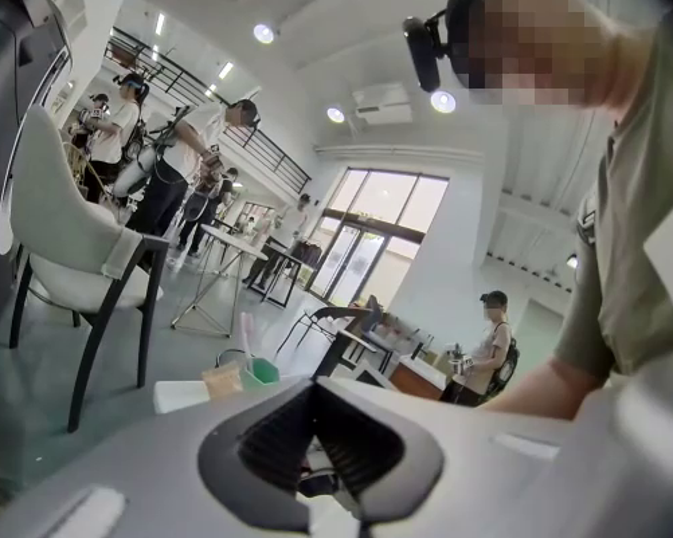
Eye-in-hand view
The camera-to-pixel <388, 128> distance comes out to 15.9 feet.
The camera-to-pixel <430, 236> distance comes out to 13.4 feet.
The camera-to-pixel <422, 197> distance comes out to 15.0 feet.
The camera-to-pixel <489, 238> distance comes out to 8.5 feet.
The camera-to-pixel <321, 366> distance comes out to 1.5 feet.
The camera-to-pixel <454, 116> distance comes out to 11.6 feet.
